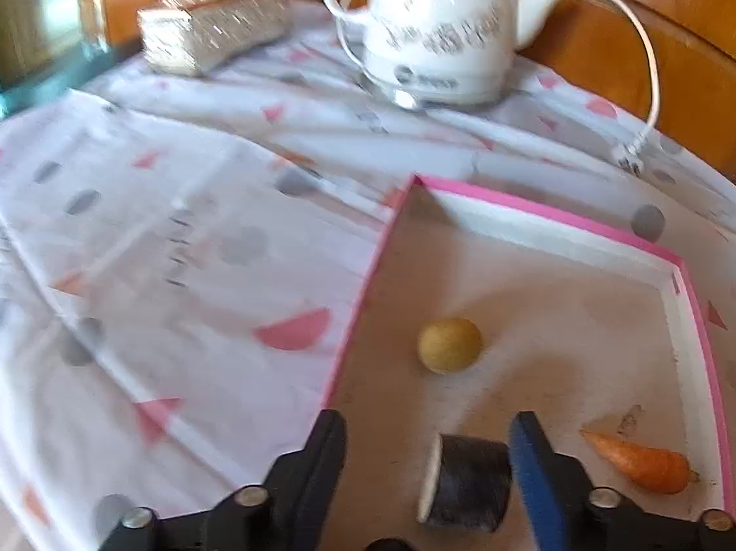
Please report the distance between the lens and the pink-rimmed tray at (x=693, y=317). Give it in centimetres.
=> 20.2 centimetres
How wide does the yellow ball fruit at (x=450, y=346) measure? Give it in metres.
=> 0.029 metres
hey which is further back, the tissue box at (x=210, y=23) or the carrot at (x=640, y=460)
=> the tissue box
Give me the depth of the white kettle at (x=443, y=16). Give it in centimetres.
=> 26.8 centimetres
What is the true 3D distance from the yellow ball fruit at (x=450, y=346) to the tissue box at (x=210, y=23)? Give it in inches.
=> 17.4 inches
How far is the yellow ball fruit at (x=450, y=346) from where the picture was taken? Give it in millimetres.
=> 170 millimetres
